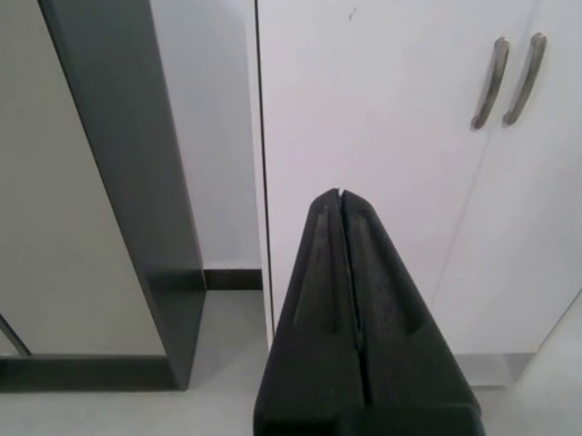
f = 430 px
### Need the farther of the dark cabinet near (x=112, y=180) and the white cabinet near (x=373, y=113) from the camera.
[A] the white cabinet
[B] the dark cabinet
B

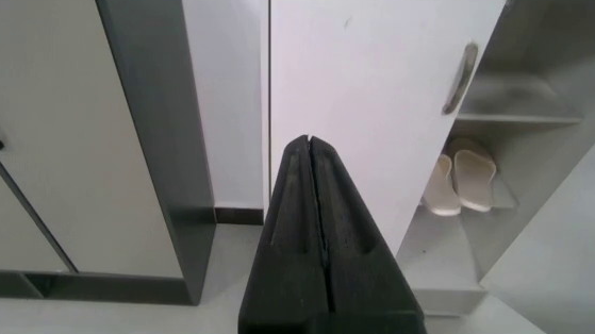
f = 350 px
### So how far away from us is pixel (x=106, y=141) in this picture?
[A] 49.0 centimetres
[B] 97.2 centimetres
A

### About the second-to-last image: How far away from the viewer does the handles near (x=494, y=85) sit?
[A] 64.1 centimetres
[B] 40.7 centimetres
B

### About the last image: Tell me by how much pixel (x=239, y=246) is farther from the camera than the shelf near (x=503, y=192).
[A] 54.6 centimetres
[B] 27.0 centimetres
B

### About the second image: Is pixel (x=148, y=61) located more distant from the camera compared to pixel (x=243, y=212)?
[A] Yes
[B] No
B

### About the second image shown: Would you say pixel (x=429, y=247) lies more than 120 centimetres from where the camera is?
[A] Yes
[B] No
B

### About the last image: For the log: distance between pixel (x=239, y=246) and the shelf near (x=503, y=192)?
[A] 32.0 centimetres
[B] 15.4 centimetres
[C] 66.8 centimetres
C

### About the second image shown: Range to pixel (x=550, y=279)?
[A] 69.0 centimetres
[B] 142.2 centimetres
A

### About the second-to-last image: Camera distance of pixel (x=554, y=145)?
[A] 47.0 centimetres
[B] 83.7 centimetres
A

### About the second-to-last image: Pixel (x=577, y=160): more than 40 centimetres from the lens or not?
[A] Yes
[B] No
A

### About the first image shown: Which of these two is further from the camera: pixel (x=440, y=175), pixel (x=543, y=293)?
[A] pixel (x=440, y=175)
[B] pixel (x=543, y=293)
B

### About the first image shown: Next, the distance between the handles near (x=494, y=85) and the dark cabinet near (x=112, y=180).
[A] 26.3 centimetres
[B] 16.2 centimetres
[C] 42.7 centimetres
C

